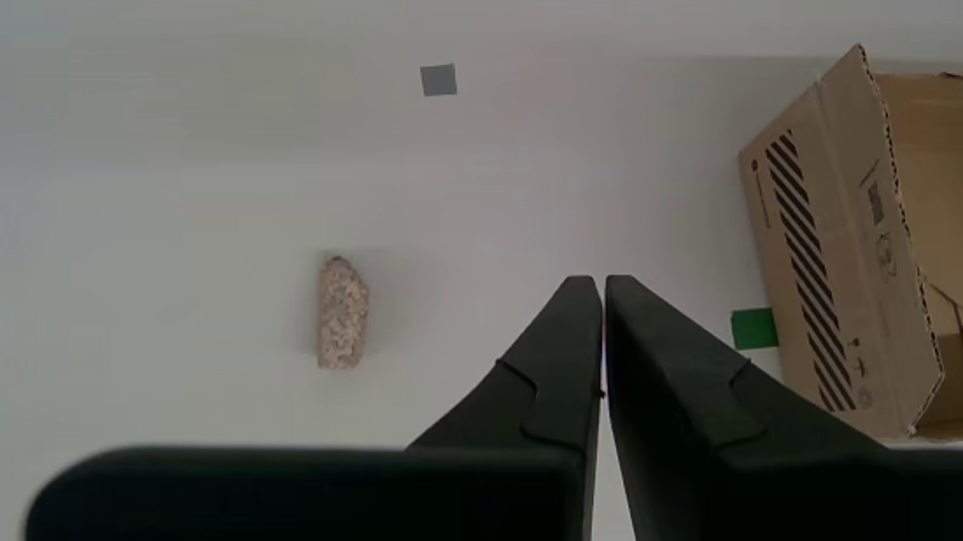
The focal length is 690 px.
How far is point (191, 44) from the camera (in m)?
0.452
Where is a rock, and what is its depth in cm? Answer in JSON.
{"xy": [345, 298], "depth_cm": 39.4}
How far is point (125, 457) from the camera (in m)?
0.035
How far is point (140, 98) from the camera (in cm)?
43.4
